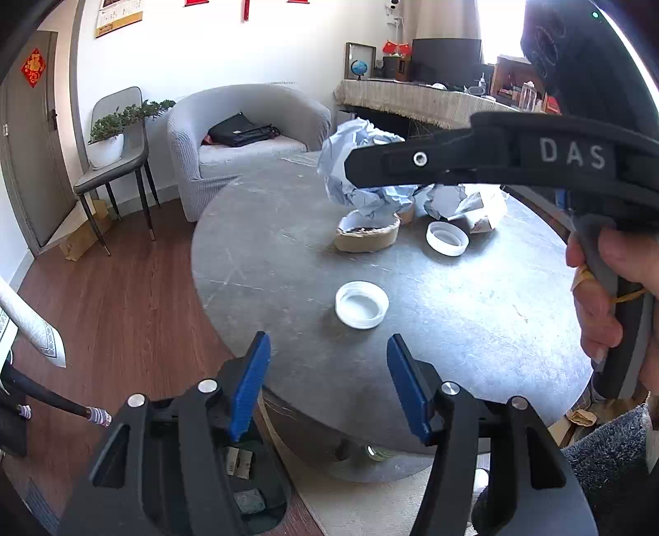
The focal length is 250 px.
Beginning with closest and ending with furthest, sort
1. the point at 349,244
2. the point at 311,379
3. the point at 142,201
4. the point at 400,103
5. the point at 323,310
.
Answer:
1. the point at 311,379
2. the point at 323,310
3. the point at 349,244
4. the point at 142,201
5. the point at 400,103

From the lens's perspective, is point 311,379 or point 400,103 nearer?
point 311,379

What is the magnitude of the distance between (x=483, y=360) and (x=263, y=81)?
1691 millimetres

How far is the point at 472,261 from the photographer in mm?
200

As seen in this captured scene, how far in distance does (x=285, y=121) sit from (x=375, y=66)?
92.0 centimetres

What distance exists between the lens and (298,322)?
14.6 centimetres

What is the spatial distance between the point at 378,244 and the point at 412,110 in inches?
45.65

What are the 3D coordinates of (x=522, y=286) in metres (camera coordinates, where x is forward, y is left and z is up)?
(0.178, -0.176, -0.012)

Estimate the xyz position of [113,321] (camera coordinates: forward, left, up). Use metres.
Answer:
(0.689, 0.812, -0.182)

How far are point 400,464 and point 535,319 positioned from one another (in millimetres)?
389

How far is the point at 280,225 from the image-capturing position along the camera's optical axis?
0.22 m

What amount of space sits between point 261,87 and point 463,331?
5.038ft

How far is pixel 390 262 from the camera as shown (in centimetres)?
19.2

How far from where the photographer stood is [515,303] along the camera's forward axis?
0.533 feet

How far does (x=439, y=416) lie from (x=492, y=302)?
0.13 meters

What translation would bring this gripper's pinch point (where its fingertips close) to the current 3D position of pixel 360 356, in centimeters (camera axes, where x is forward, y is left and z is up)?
(0.0, -1.8, -1.0)

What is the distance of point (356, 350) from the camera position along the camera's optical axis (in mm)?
133

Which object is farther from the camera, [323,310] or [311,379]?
[323,310]

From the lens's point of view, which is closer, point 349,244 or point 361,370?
point 361,370

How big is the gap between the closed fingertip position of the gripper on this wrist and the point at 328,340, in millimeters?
8

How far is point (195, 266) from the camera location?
17.6cm

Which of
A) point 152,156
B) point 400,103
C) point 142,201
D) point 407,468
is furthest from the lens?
point 152,156

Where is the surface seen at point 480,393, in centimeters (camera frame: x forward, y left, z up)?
(11.1, -8.6, -6.7)

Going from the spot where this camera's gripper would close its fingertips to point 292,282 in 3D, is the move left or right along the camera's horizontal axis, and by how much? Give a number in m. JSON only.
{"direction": "left", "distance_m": 0.023}

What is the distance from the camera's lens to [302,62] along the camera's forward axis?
46.84 inches

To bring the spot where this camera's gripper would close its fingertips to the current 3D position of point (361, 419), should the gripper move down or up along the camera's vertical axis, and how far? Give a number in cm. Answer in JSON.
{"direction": "down", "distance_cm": 3.4}

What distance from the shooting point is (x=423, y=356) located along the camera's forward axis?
0.429 feet
